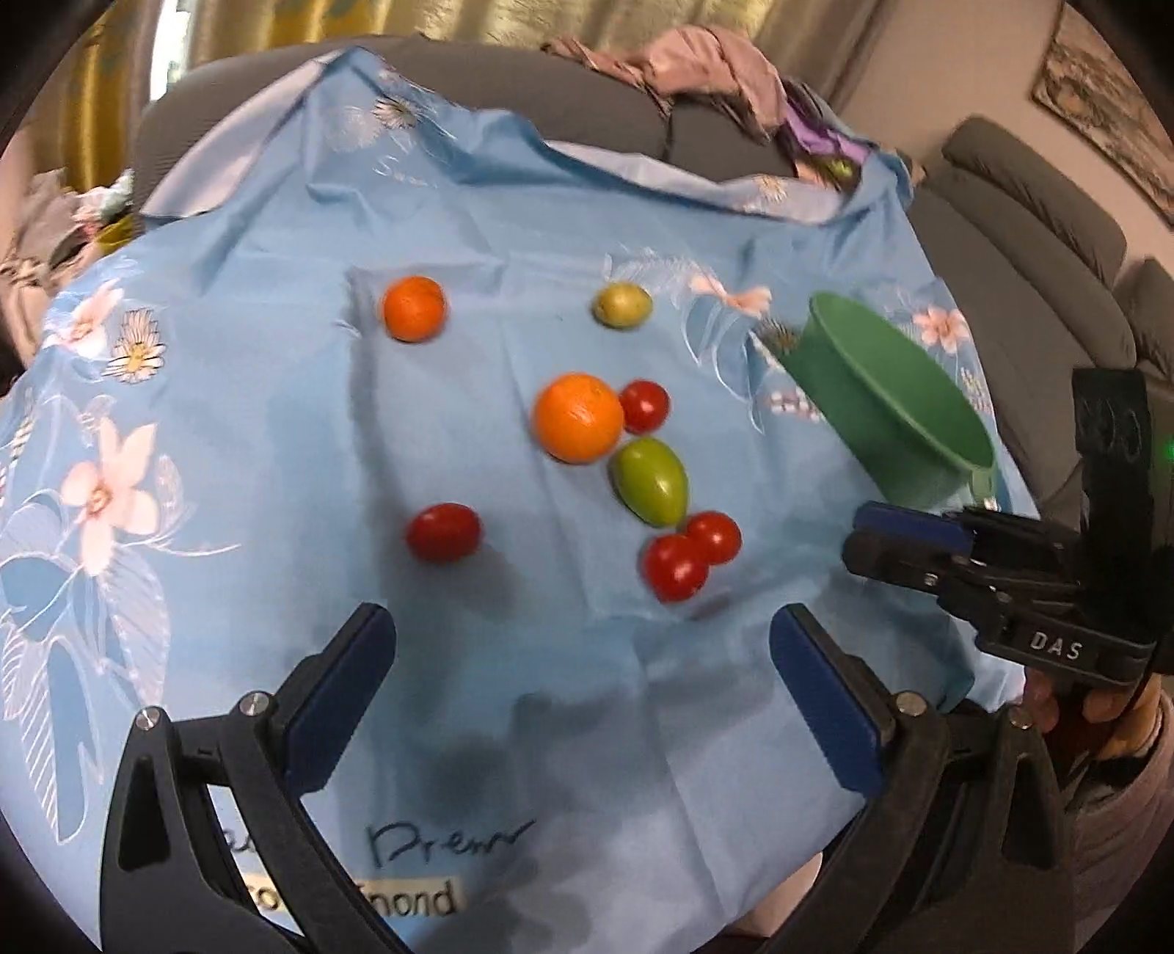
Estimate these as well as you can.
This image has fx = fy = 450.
> Not the pixel distance, the real one: how far is the green oval fruit located at column 651, row 479 from the yellow-green fruit located at column 624, row 304, in cm?
16.0
> would the green oval fruit located at column 651, row 479 be more than 2 centimeters across
Reply YES or NO.
YES.
> Who is nearer to the camera, the blue floral cloth located at column 219, row 381 or the yellow-green fruit located at column 624, row 304?
blue floral cloth
